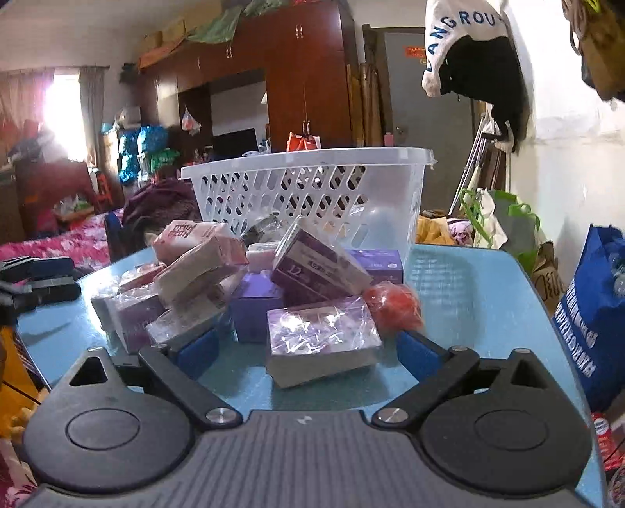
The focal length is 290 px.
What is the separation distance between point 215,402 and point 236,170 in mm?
245

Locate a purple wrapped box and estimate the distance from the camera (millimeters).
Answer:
[322, 340], 149 millimeters

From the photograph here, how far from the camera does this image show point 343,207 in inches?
9.66

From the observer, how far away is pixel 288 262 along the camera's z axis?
0.18 metres

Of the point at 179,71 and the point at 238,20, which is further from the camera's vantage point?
the point at 179,71

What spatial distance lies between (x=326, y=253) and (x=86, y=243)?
63.91 inches

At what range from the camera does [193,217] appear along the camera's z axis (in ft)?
4.52

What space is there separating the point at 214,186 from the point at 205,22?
3.31m

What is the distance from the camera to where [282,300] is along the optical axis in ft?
0.60

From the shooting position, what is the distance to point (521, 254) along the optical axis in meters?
0.57

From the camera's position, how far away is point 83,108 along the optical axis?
7.833 ft

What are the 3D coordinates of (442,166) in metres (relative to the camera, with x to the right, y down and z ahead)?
(1.184, -0.850, 2.316)

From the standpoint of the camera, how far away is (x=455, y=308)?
216mm

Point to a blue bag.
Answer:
(593, 312)

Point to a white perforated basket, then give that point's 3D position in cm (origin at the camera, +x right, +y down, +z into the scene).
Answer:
(304, 187), at (-0.5, -6.4, 24.6)

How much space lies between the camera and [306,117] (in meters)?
2.31

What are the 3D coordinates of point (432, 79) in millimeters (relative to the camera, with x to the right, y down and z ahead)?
(495, -739, 938)

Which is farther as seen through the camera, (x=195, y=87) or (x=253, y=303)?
(x=195, y=87)

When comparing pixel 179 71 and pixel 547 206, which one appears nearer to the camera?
pixel 547 206

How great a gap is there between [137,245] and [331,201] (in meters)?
0.99
